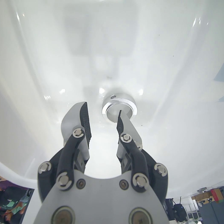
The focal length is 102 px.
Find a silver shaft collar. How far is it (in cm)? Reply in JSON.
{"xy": [122, 101], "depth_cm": 13.2}
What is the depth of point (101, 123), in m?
0.176
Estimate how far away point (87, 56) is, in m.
0.110
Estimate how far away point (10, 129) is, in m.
0.166
